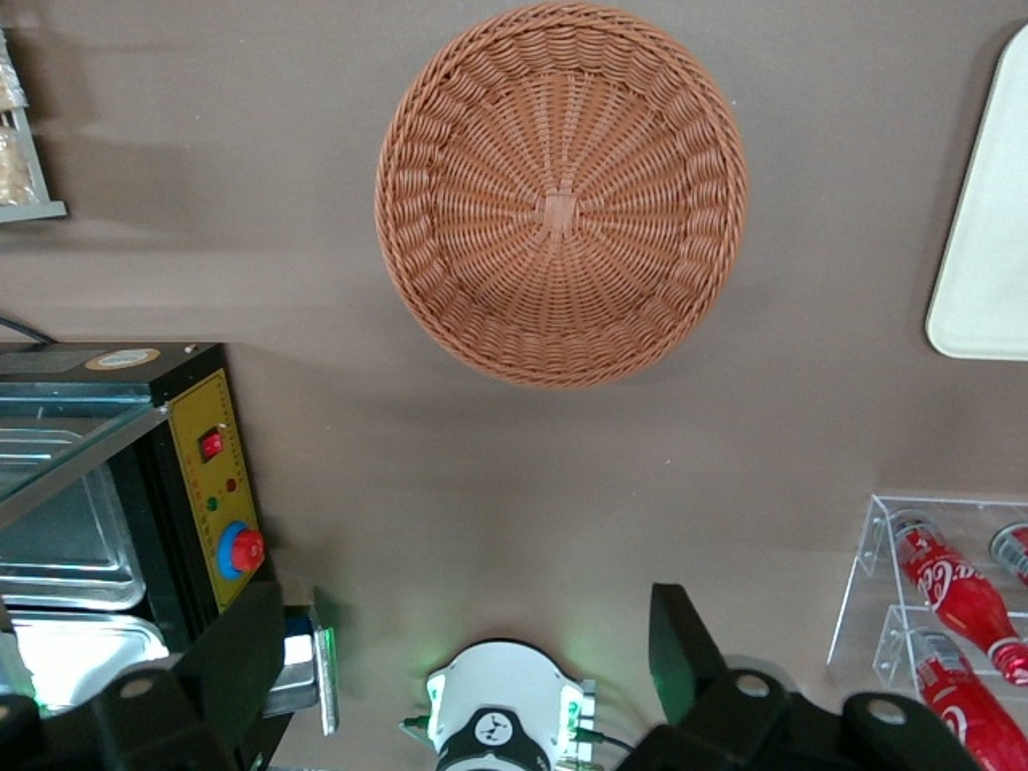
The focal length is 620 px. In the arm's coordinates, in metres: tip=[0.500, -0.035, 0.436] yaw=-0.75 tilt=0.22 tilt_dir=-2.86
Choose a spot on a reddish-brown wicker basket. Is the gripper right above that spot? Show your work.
Reddish-brown wicker basket: at (562, 191)
Going straight down, the gripper lands at: (553, 290)
Error right in the image ≈ 0.007 m
Error up in the image ≈ 0.085 m
Image right, in the arm's axes = (cos(yaw), sin(yaw)) = (cos(-0.75), sin(-0.75)) = (0.732, -0.682)
Image up, in the arm's axes = (-sin(yaw), cos(yaw)) = (0.682, 0.732)
Move = error right * image right + error up * image up = 0.007 * (0.732, -0.682) + 0.085 * (0.682, 0.732) = (0.063, 0.057) m
Target = tip + move = (0.500, -0.035) + (0.063, 0.057) = (0.563, 0.022) m
Distance to move = sqrt(0.063^2 + 0.057^2) = 0.085 m
Lined up (within 0.02 m)? 0.085 >= 0.02, so no
